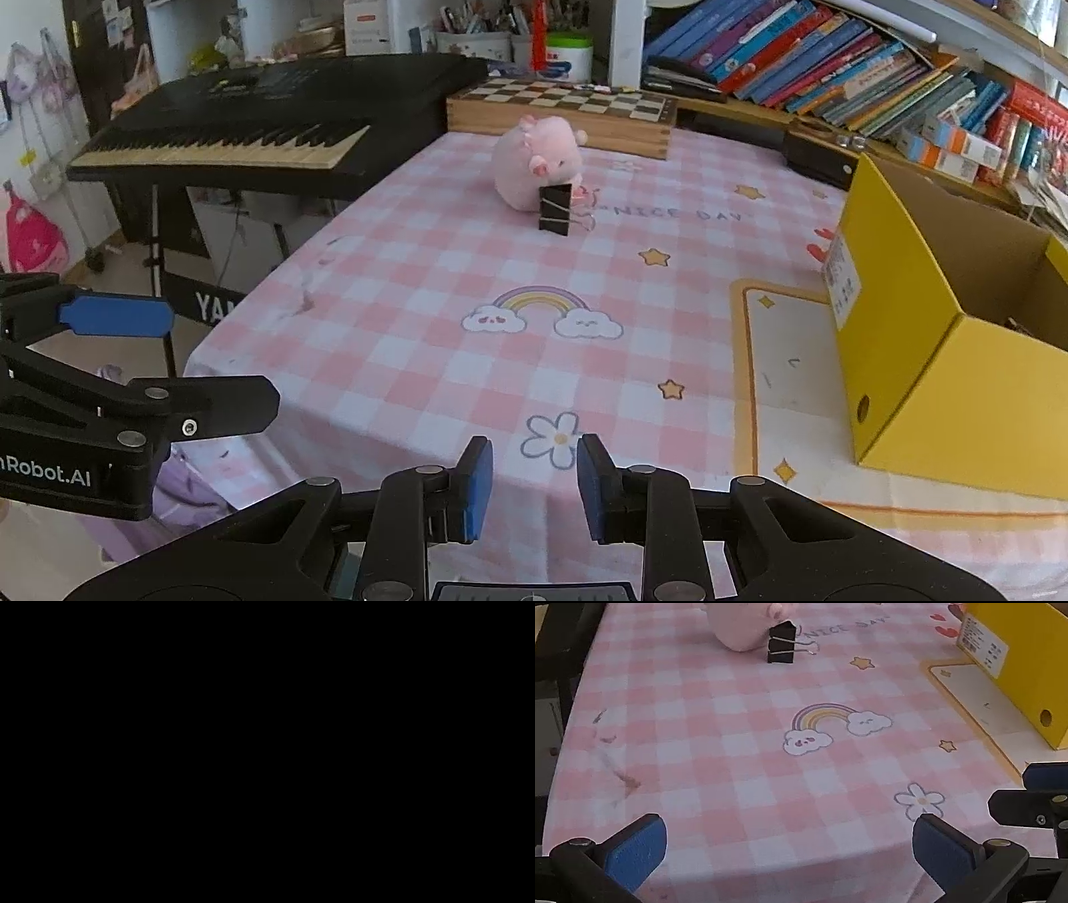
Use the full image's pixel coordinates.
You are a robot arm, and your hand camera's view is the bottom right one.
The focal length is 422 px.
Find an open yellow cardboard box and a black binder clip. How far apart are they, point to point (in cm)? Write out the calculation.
Open yellow cardboard box: pixel (1061, 648), depth: about 33.9 cm
Black binder clip: pixel (781, 642), depth: about 42.6 cm
Gap across the image: about 27.0 cm
Depth gap = 42.6 - 33.9 = 8.7 cm
Total distance = sqrt(gap across the image^2 + depth gap^2) = sqrt(27.0^2 + 8.7^2) = 28.4 cm
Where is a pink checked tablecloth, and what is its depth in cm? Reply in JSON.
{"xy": [747, 750], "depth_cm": 33.0}
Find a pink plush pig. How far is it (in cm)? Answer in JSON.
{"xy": [753, 615], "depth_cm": 39.5}
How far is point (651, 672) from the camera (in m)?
0.41
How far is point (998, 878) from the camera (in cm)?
7.6
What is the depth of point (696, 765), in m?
0.31
